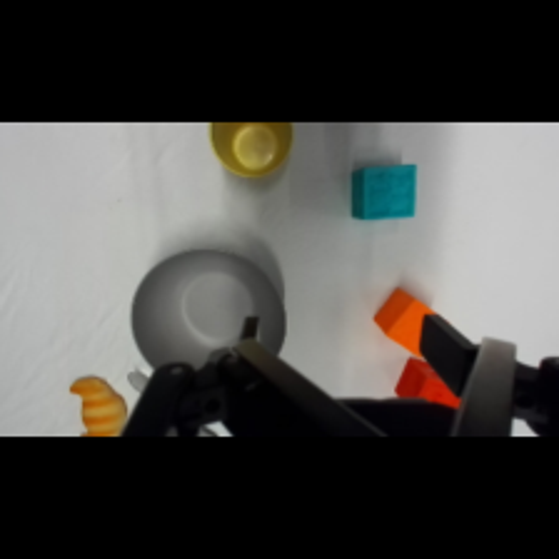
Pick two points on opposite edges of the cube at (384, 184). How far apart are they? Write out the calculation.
True size ≈ 5.4 cm
Edges: (384, 165), (384, 218)
Size in pixels = 218 − 165 = 53 px
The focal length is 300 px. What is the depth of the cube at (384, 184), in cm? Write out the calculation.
Depth = focal length × true size / size in pixels = 300 × 5.4 / 53 = 30.6 cm
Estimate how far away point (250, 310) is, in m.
0.401
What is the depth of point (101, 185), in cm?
36.4
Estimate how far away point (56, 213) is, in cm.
37.0
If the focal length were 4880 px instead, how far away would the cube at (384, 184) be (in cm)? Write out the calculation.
Depth = focal length × true size / size in pixels = 4880 × 5.4 / 53 = 497.2 cm
